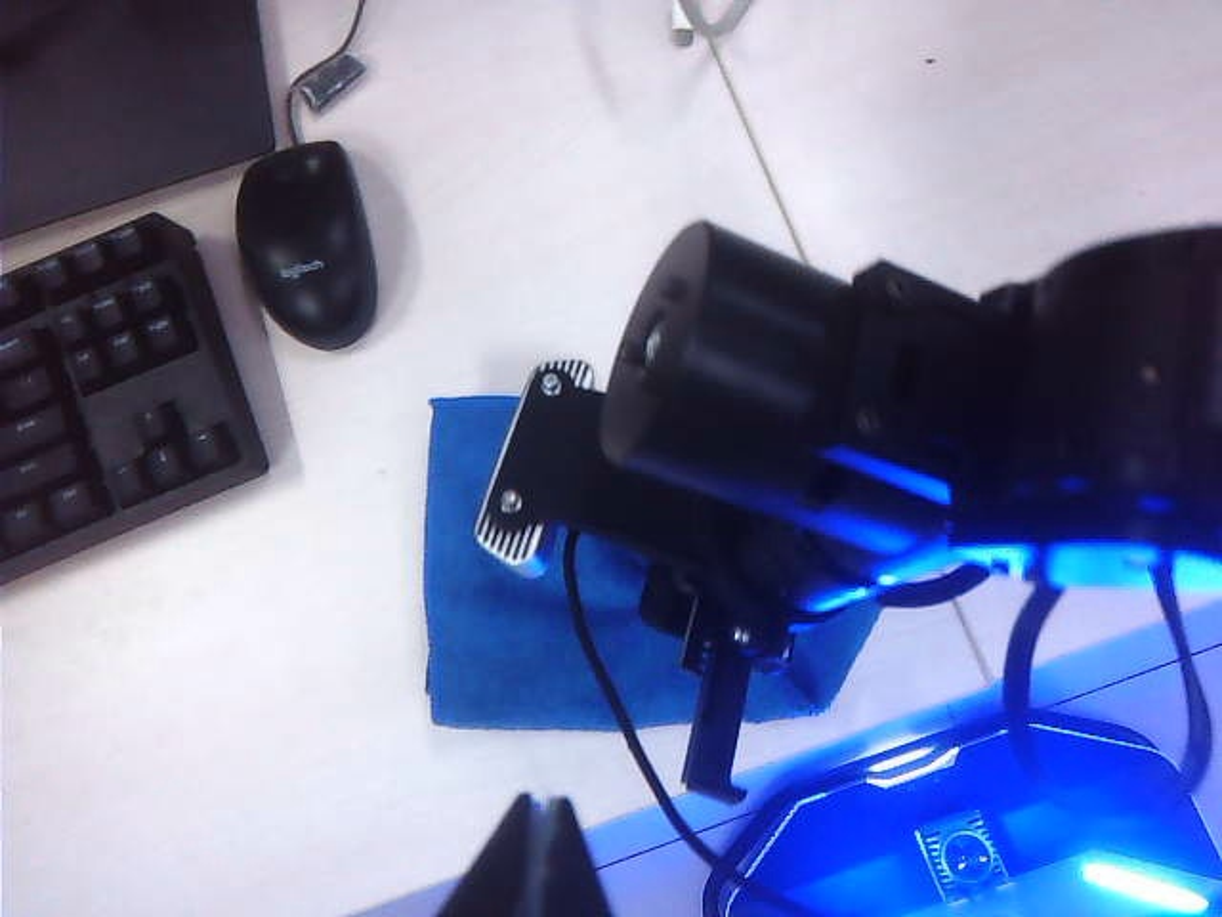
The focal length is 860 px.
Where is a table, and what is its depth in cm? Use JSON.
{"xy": [230, 671], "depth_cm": 40.6}
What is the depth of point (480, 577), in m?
0.39
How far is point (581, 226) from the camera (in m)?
0.44
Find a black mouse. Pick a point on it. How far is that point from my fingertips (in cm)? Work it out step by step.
Where the fingertips would meet: at (542, 809), depth: about 9.5 cm
Black mouse: at (308, 237), depth: about 41.2 cm
Ahead = object depth - fingertip depth = 41.2 - 9.5 = 31.7 cm
Right of the fingertips: about -14.2 cm
Down from the fingertips: about -14.4 cm
Total distance = sqrt(ahead^2 + right^2 + down^2) = sqrt(31.7^2 + (-14.2)^2 + (-14.4)^2) = 37.6 cm
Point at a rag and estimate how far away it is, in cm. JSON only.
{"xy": [497, 633], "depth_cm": 38.6}
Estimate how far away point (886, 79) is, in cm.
44.2
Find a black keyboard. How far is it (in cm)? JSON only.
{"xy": [94, 381], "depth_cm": 40.6}
